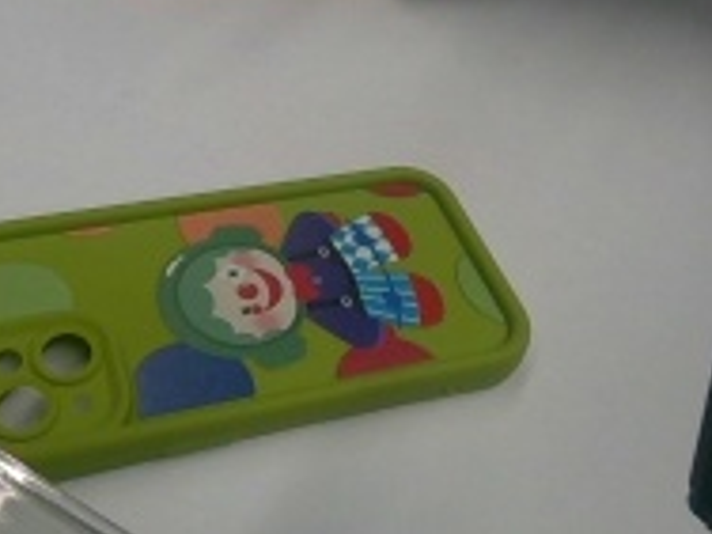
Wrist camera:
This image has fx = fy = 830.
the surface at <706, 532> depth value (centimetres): 22
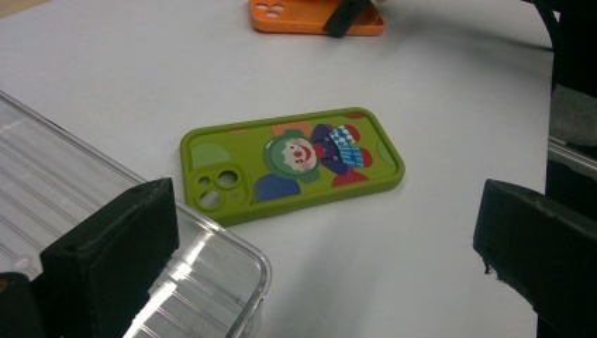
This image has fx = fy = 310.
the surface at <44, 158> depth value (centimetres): 21
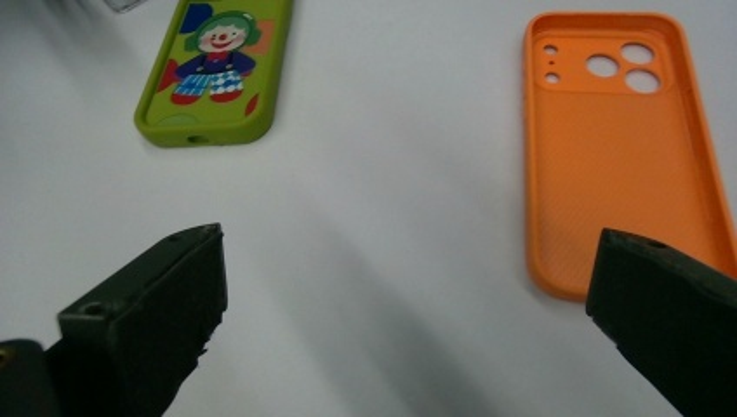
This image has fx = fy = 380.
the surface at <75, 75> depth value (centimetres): 25
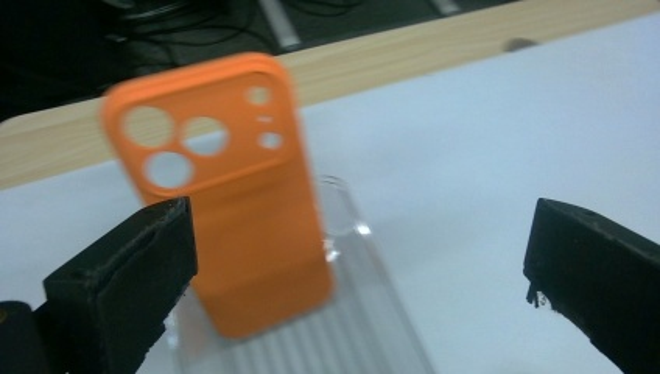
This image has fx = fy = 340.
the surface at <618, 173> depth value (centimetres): 28
